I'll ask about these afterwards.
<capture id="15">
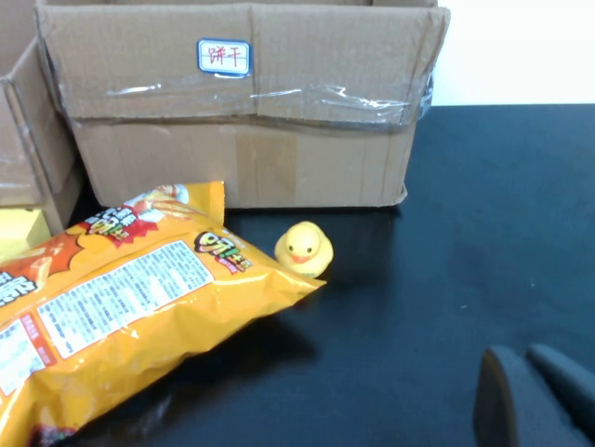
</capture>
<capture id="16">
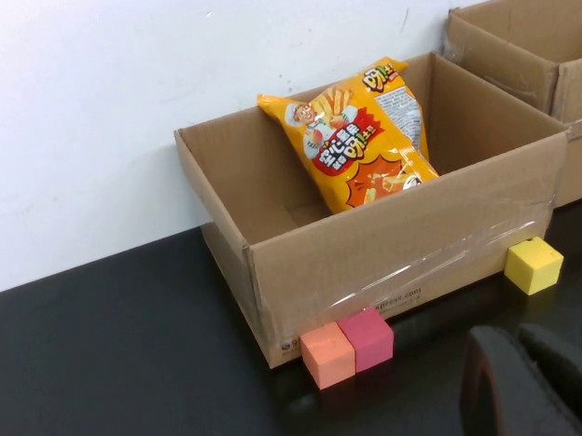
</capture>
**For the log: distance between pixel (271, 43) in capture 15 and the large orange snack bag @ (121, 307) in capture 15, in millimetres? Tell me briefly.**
They're about 208 mm apart.

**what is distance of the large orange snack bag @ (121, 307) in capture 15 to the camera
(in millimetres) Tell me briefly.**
The camera is 349 mm from the large orange snack bag @ (121, 307) in capture 15.

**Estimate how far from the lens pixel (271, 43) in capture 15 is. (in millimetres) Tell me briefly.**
Looks like 401 mm.

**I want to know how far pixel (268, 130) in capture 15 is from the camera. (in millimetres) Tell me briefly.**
The camera is 457 mm from pixel (268, 130) in capture 15.

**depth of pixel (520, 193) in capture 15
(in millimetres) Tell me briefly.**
Depth: 553 mm.

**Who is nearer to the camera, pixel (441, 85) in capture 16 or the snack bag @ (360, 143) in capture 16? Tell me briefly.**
The snack bag @ (360, 143) in capture 16 is closer to the camera.

